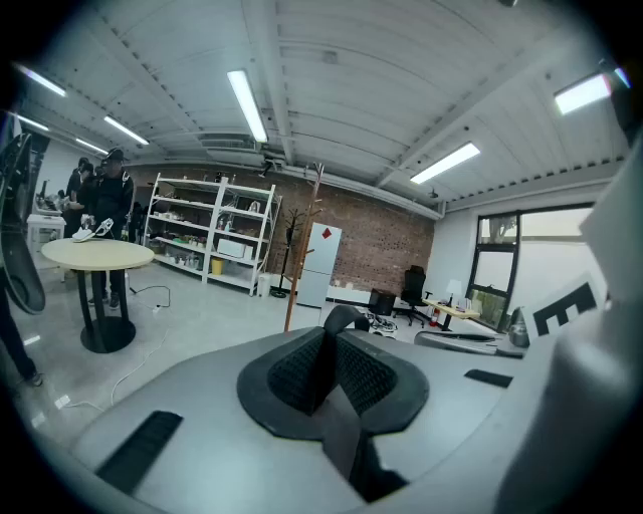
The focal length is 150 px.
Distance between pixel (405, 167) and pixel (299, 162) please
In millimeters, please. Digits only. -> 2083
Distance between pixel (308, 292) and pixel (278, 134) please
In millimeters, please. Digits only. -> 2778
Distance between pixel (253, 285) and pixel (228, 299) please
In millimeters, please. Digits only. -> 482
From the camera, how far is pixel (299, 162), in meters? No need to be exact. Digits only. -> 2.90
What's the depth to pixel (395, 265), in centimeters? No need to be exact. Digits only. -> 329
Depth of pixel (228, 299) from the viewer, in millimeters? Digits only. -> 2054
